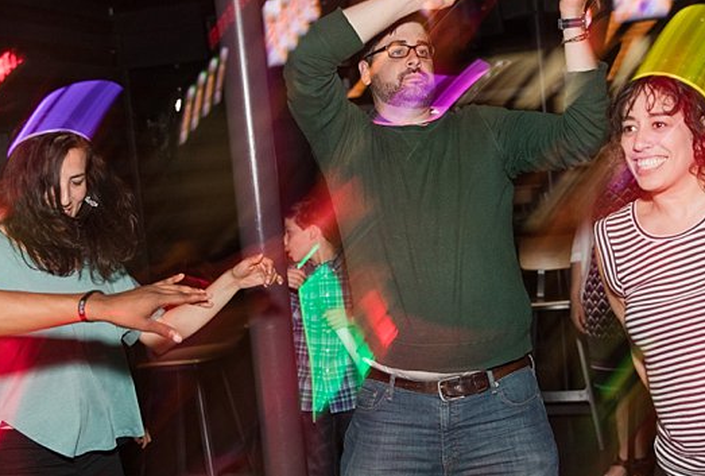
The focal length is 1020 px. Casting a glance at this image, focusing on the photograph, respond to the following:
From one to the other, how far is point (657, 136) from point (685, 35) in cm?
26

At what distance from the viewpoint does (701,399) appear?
2.01 meters

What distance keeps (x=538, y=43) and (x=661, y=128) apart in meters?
4.61

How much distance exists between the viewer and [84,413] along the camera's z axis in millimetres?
2382

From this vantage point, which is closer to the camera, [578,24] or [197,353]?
[578,24]

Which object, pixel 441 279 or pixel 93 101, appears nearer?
pixel 441 279

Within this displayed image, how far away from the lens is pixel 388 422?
7.37ft

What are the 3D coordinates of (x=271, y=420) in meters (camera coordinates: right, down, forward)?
(-0.23, 0.53, 2.96)

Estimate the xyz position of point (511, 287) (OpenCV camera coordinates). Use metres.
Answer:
(0.35, 0.11, 2.27)

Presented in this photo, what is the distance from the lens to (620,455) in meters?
4.31

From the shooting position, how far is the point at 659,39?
2221 millimetres

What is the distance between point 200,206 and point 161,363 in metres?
4.22

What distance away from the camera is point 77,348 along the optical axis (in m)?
2.47

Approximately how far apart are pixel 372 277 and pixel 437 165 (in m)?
0.29

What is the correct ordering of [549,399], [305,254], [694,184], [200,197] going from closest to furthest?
[694,184] → [305,254] → [549,399] → [200,197]

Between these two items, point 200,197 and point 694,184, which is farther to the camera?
point 200,197

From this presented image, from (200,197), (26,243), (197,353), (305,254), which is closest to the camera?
(26,243)

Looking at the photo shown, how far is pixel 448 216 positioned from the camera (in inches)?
88.7

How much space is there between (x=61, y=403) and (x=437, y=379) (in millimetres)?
869

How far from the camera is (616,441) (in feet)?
15.7

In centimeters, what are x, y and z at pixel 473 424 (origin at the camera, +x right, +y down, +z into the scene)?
(26, 40, 221)

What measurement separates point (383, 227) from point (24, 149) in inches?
37.2

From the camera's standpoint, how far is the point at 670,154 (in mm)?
2075
